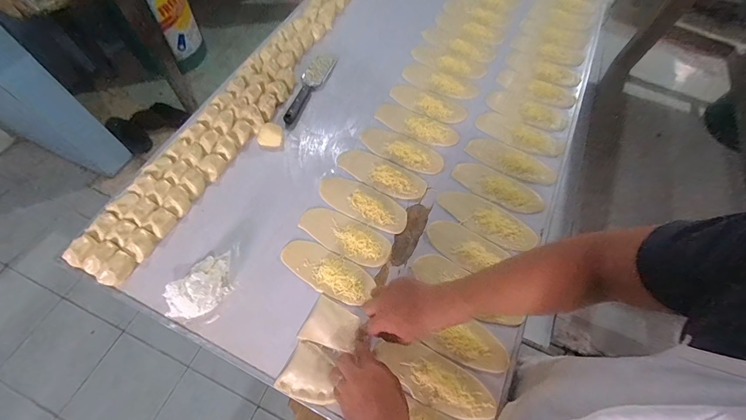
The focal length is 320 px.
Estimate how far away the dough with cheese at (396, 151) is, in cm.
69.9
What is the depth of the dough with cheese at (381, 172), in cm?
67.7
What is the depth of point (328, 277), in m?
0.574
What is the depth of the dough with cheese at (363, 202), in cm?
64.0
